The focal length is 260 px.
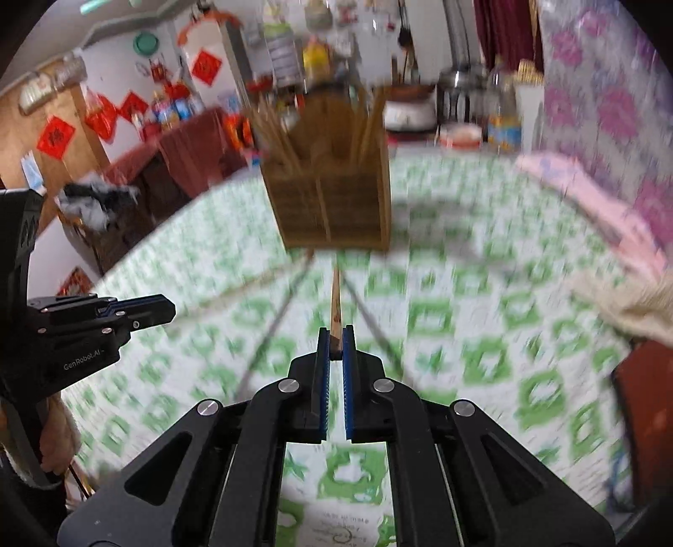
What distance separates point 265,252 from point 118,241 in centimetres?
205.4

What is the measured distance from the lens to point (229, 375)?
215 millimetres

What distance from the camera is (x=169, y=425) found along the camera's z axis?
0.170 m

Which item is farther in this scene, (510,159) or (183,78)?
(183,78)

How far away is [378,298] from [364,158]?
0.146 m

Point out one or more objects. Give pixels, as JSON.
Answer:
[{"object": "beige cloth", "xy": [622, 303]}]

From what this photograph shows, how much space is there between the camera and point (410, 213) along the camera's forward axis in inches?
15.04

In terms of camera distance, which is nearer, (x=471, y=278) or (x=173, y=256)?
(x=471, y=278)

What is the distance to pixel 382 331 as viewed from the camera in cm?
22.8

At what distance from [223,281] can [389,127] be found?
78.6cm

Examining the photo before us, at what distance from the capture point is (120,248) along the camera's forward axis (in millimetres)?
1645

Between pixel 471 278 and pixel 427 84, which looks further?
pixel 427 84

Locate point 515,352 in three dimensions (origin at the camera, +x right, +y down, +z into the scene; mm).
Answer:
(152, 71, 174)

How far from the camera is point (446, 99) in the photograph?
0.691 m

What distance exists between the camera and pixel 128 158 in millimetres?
1352

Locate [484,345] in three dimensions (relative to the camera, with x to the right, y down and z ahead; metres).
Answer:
(0.127, 0.065, 0.189)

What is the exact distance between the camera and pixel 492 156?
536 mm

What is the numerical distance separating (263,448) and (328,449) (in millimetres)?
135
